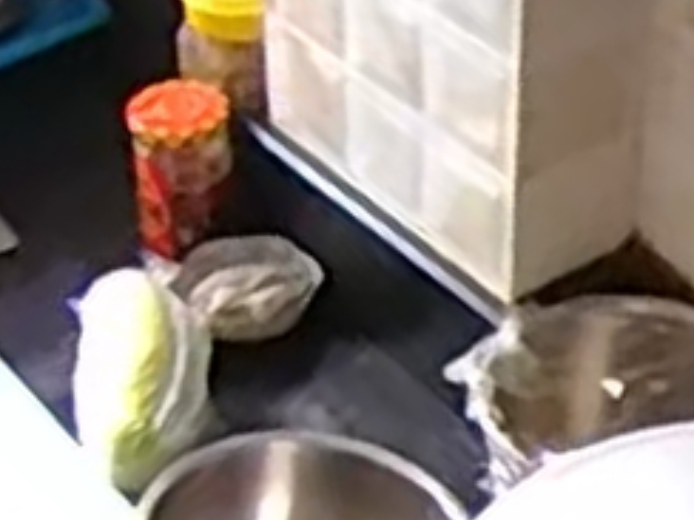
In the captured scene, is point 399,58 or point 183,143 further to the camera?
point 183,143

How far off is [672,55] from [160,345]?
341 mm

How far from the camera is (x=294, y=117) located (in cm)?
120.4

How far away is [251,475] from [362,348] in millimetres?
207

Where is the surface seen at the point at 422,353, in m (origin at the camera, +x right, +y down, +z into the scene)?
(0.046, 0.059, 1.188)

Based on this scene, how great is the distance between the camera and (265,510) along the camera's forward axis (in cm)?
101.0

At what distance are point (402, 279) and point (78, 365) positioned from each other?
0.694 ft

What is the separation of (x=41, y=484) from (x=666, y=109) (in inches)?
16.46

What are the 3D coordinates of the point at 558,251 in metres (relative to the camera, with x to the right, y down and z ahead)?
(0.118, -0.005, 1.074)

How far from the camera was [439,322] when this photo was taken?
117.7 centimetres

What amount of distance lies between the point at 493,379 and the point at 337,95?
22.7cm

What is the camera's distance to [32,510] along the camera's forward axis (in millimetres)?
1089

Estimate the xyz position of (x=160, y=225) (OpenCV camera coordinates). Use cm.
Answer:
(-12.4, -2.3, 124.6)

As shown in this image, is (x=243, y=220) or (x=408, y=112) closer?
(x=408, y=112)

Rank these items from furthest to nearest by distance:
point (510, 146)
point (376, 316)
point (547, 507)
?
point (376, 316) → point (510, 146) → point (547, 507)

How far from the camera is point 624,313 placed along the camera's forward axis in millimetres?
1034

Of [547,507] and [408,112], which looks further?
[408,112]

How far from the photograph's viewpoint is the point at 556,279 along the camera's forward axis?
1.086m

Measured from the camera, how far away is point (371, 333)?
1195mm

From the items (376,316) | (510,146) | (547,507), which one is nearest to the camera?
(547,507)

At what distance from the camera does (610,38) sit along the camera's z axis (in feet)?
3.196

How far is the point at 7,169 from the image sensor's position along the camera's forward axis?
4.623 ft

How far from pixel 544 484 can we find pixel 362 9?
1.355 feet
